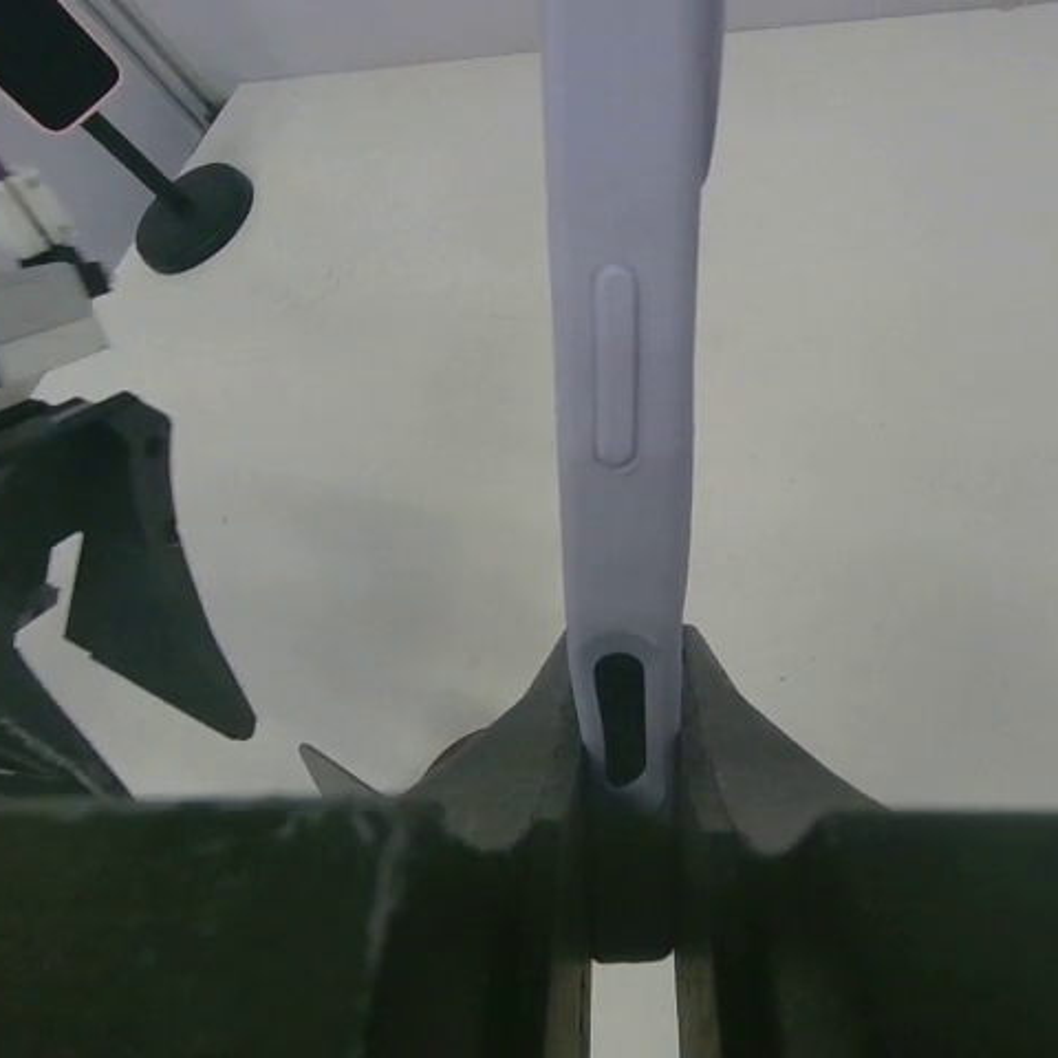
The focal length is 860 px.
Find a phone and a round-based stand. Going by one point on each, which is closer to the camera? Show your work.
Phone: pixel (29, 45), depth ≈ 56.7 cm
Round-based stand: pixel (190, 225), depth ≈ 71.5 cm
Comparison: 56.7 < 71.5
Closer: phone
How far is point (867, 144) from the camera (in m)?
0.509
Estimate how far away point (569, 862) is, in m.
0.081
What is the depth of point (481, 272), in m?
0.578
